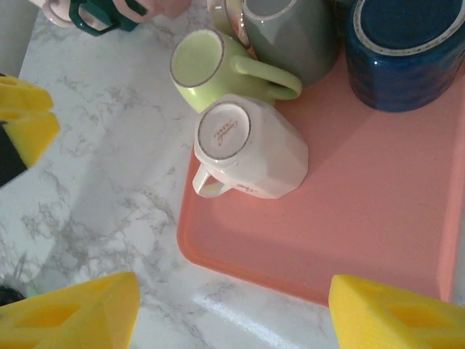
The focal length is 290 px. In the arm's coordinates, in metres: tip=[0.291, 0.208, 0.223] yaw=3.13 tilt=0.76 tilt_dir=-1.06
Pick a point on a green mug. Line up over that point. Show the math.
Green mug: pixel (212, 67)
Where the gripper would land: (327, 254)
Error right in the picture ≈ -0.068 m
Error up in the picture ≈ 0.156 m
Picture right, in the arm's axes = (cos(yaw), sin(yaw)) = (cos(3.13), sin(3.13)) = (-1.000, 0.012)
Picture up, in the arm's axes = (-sin(yaw), cos(yaw)) = (-0.012, -1.000)
Move = error right * picture right + error up * picture up = -0.068 * (-1.000, 0.012) + 0.156 * (-0.012, -1.000) = (0.066, -0.157) m
Target = tip + move = (0.291, 0.208) + (0.066, -0.157) = (0.357, 0.051) m
Distance to move = sqrt(0.066^2 + (-0.157)^2) = 0.170 m
Lined up to begin with (within 0.02 m)? 0.170 >= 0.02, so no
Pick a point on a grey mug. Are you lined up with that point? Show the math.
Grey mug: pixel (293, 33)
Where the gripper would land: (327, 254)
Error right in the picture ≈ -0.003 m
Error up in the picture ≈ 0.181 m
Picture right, in the arm's axes = (cos(yaw), sin(yaw)) = (cos(3.13), sin(3.13)) = (-1.000, 0.012)
Picture up, in the arm's axes = (-sin(yaw), cos(yaw)) = (-0.012, -1.000)
Move = error right * picture right + error up * picture up = -0.003 * (-1.000, 0.012) + 0.181 * (-0.012, -1.000) = (0.001, -0.181) m
Target = tip + move = (0.291, 0.208) + (0.001, -0.181) = (0.292, 0.027) m
Distance to move = sqrt(0.001^2 + (-0.181)^2) = 0.181 m
Lined up (within 0.02 m)? 0.181 >= 0.02, so no
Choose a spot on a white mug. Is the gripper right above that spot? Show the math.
White mug: pixel (248, 147)
Where the gripper would land: (327, 254)
Error right in the picture ≈ -0.034 m
Error up in the picture ≈ 0.080 m
Picture right, in the arm's axes = (cos(yaw), sin(yaw)) = (cos(3.13), sin(3.13)) = (-1.000, 0.012)
Picture up, in the arm's axes = (-sin(yaw), cos(yaw)) = (-0.012, -1.000)
Move = error right * picture right + error up * picture up = -0.034 * (-1.000, 0.012) + 0.080 * (-0.012, -1.000) = (0.033, -0.080) m
Target = tip + move = (0.291, 0.208) + (0.033, -0.080) = (0.324, 0.128) m
Distance to move = sqrt(0.033^2 + (-0.080)^2) = 0.087 m
Lined up (within 0.02 m)? 0.087 >= 0.02, so no
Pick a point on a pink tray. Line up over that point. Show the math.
Pink tray: pixel (373, 214)
Where the gripper would land: (327, 254)
Error right in the picture ≈ 0.044 m
Error up in the picture ≈ 0.038 m
Picture right, in the arm's axes = (cos(yaw), sin(yaw)) = (cos(3.13), sin(3.13)) = (-1.000, 0.012)
Picture up, in the arm's axes = (-sin(yaw), cos(yaw)) = (-0.012, -1.000)
Move = error right * picture right + error up * picture up = 0.044 * (-1.000, 0.012) + 0.038 * (-0.012, -1.000) = (-0.044, -0.037) m
Target = tip + move = (0.291, 0.208) + (-0.044, -0.037) = (0.247, 0.171) m
Distance to move = sqrt((-0.044)^2 + (-0.037)^2) = 0.057 m
Lined up to begin with (within 0.02 m)? 0.057 >= 0.02, so no
